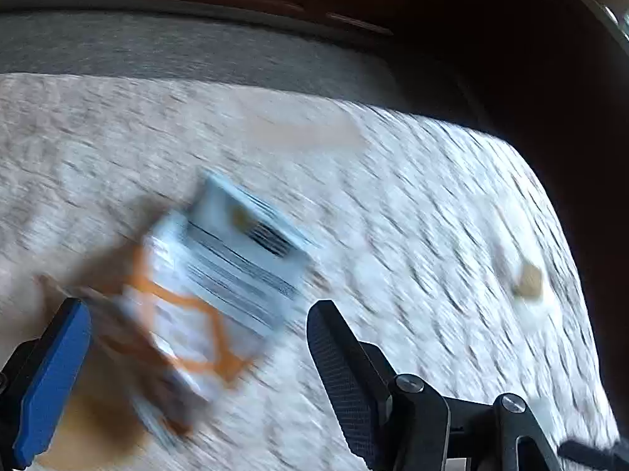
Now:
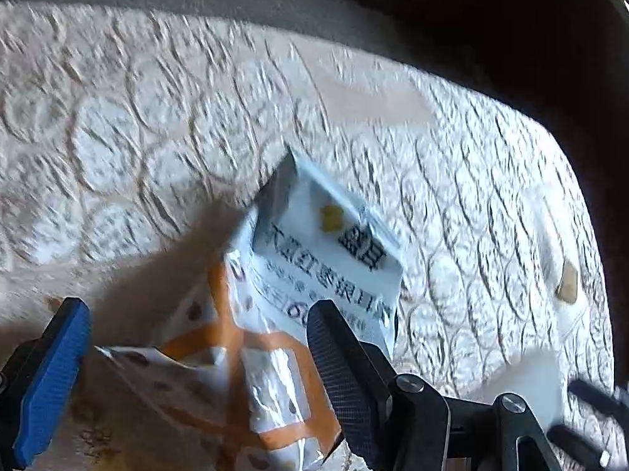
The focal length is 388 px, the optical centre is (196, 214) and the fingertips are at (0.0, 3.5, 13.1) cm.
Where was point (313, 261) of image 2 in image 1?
[229, 251]
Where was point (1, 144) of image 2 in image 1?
[11, 173]
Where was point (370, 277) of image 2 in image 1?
[280, 264]
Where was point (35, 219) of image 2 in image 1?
[33, 222]
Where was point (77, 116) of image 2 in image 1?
[63, 154]
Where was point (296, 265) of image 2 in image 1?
[214, 253]
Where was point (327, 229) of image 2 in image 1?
[240, 228]
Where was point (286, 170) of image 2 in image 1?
[206, 185]
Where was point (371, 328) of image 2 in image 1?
[280, 304]
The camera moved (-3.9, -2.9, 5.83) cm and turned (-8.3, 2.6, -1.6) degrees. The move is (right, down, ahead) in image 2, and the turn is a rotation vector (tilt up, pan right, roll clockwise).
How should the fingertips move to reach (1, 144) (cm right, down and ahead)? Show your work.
Match in image 1: (11, 173)
Lens distortion: large, but it has little effect on this depth
Corrected for the turn = (11, 173) rotated by (8.3, -2.6, 1.6) degrees = (-15, 107)
Disparity in y = 107 - 144 = -37 px
Pixels from centre = 107 - 214 = -107 px
Depth = (focal length × move down - pixels from centre × move ahead) / disparity = (388 × (-2.9) - (-107) × 5.83) / (-37) = (-1125.2 - (-623.81)) / (-37) = -501.39 / (-37) = 13.6 cm
Right of the camera ≈ -7.6 cm
Down from the camera ≈ -2.7 cm
Offset = (right, down, depth) - fingertips = (-7.6, -2.7, 13.6) - (0.0, 3.5, 13.1) = (-7.6, -6.2, 0.5) cm
Would closing now pinch that exact spot? no
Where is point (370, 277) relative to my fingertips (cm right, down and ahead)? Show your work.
Match in image 1: (280, 264)
Lens distortion: too large to triangulate
Depth by eye ≈ 15.1 cm
Right of the camera ≈ 7.4 cm
Down from the camera ≈ 2.6 cm
Offset = (right, down, depth) - fingertips = (7.4, 2.6, 15.1) - (0.0, 3.5, 13.1) = (7.4, -0.9, 2.0) cm
Would closing now pinch that exact spot? no
